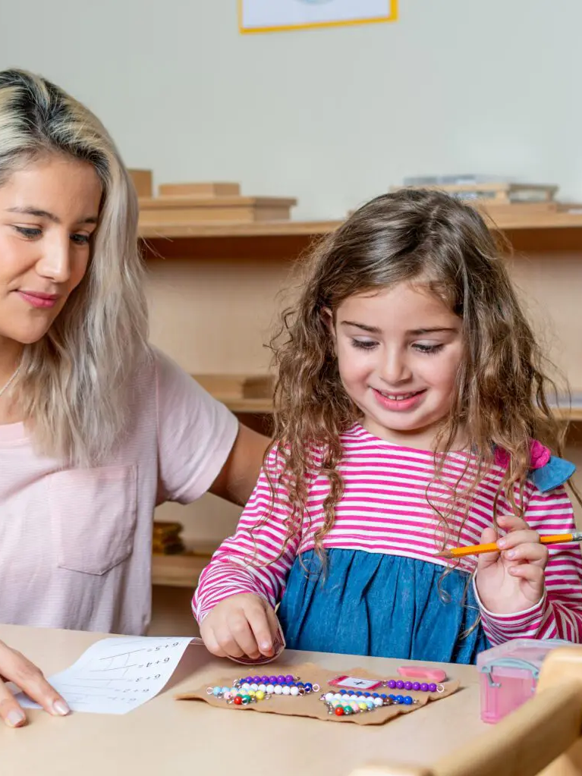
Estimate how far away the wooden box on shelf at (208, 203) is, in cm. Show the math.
Opposite edges: (138, 204), (296, 200)
Real size ≈ 32.7 cm
Apparent size = √((296 - 138)² + (204 - 200)²) = 158 px
Focal length ≈ 1310 px
Depth = focal length · real size / apparent size = 1310 · 32.7 / 158 = 271.1 cm
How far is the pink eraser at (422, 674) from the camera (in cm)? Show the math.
Opposite edges: (397, 670), (447, 677)
Real size ≈ 4.9 cm
Apparent size = √((447 - 397)² + (677 - 670)²) = 50 px
Depth = focal length · real size / apparent size = 1310 · 4.9 / 50 = 128.4 cm
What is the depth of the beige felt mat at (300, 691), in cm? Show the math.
Opposite edges: (176, 698), (458, 682)
Real size ≈ 25.2 cm
Apparent size = √((458 - 176)² + (698 - 682)²) = 282 px
Depth = focal length · real size / apparent size = 1310 · 25.2 / 282 = 117.1 cm
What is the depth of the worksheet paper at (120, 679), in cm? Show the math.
Opposite edges: (74, 711), (173, 637)
Real size ≈ 12.1 cm
Apparent size = √((173 - 74)² + (711 - 637)²) = 124 px
Depth = focal length · real size / apparent size = 1310 · 12.1 / 124 = 127.8 cm
